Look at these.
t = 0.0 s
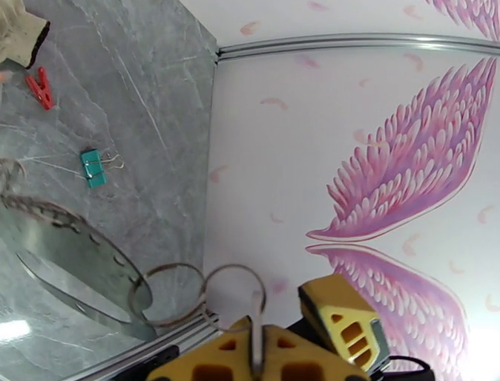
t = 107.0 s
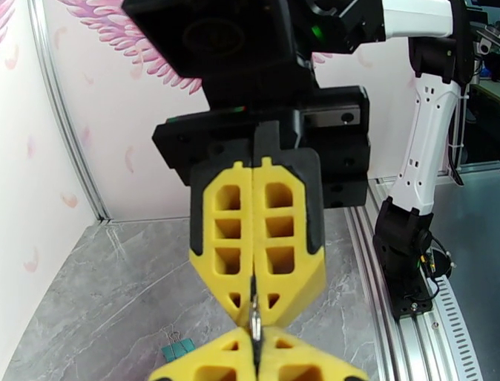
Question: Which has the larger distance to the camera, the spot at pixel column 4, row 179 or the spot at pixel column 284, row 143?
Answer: the spot at pixel column 4, row 179

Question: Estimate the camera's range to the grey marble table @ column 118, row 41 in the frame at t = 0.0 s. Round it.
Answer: I'd estimate 0.44 metres.

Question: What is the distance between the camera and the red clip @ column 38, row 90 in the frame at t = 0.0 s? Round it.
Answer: Roughly 0.29 metres.

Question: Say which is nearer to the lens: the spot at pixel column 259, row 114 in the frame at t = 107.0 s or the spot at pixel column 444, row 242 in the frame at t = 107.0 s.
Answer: The spot at pixel column 259, row 114 in the frame at t = 107.0 s sits closer.

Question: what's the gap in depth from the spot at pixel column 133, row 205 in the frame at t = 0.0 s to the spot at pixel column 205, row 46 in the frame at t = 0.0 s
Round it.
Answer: 0.23 metres more distance.

